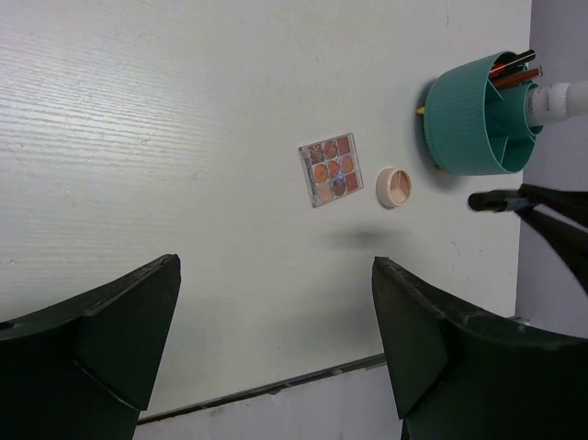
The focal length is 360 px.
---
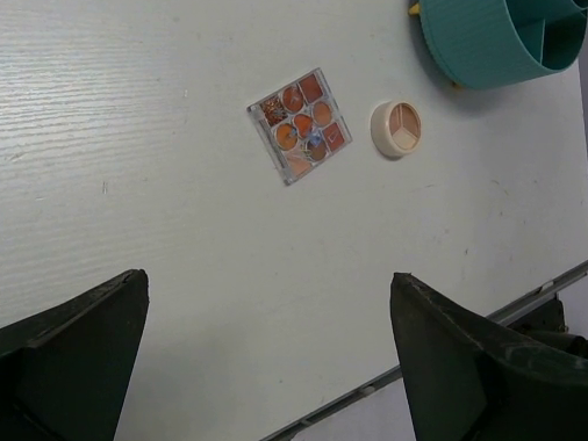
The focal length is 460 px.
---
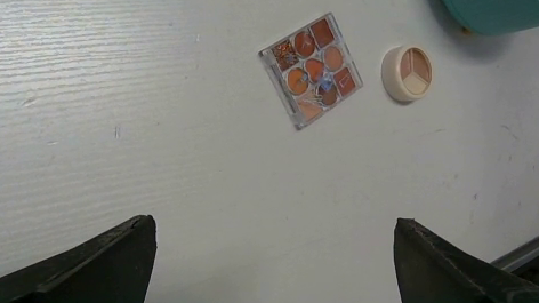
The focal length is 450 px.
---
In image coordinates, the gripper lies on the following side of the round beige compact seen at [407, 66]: left.
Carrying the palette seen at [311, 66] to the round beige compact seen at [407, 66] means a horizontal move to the right in the frame.
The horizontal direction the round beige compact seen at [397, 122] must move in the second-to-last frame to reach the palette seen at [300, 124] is left.
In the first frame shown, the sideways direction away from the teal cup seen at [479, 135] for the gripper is left.
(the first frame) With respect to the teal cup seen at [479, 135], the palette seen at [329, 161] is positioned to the left in the frame.
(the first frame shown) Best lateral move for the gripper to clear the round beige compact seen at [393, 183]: left.
